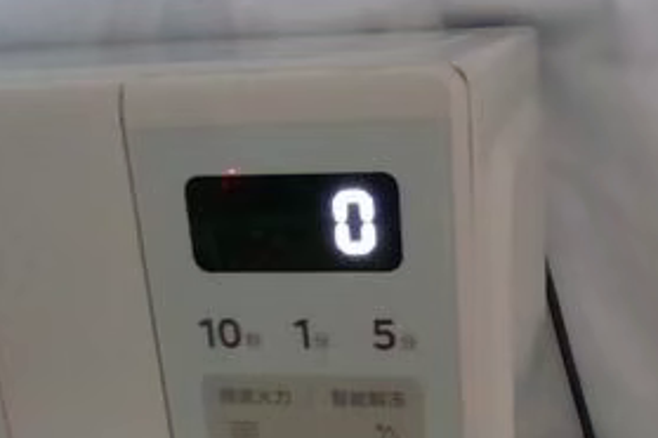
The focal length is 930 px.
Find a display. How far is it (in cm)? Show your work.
Pixel: (253, 224)
Endpoints: (189, 222), (397, 222)
Size in pixels = 397 - 189 = 208 px
True size: about 5.1 cm
Depth = focal length * true size / size in pixels = 930 * 5.1 / 208 = 22.8 cm
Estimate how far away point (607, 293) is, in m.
0.517
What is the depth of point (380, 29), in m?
0.471
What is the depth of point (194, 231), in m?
0.226
